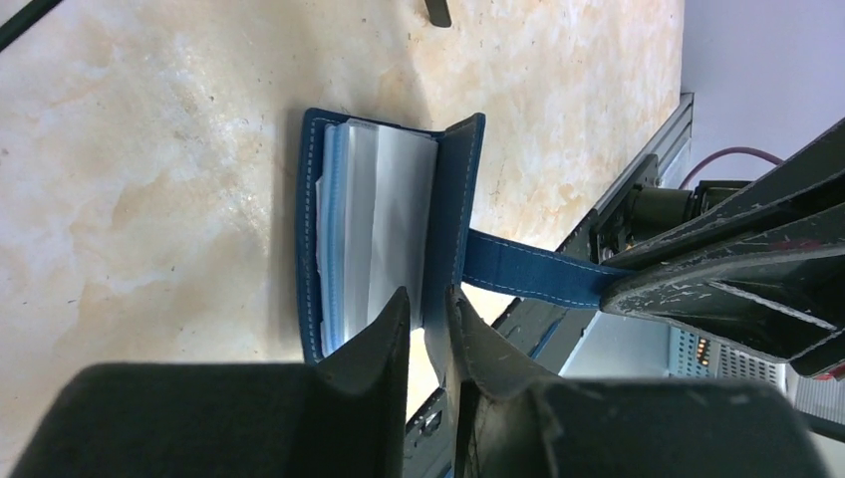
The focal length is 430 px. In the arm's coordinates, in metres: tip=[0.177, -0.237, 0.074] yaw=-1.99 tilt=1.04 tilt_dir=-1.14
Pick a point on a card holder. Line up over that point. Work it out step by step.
Card holder: at (508, 268)
Going straight down, the gripper lands at: (353, 275)
Offset right in the picture ≈ 0.024 m
Offset up in the picture ≈ 0.008 m
Picture right, in the arm's axes = (cos(yaw), sin(yaw)) = (cos(-1.99), sin(-1.99)) = (-0.407, -0.913)
Picture up, in the arm's axes = (-sin(yaw), cos(yaw)) = (0.913, -0.407)
Move = offset right * picture right + offset up * picture up = 0.024 * (-0.407, -0.913) + 0.008 * (0.913, -0.407) = (-0.002, -0.025) m
Target = tip + move = (0.177, -0.237) + (-0.002, -0.025) = (0.175, -0.262) m
Distance to move = sqrt((-0.002)^2 + (-0.025)^2) = 0.025 m
Lined up before moving (within 0.02 m)? 0.025 >= 0.02, so no
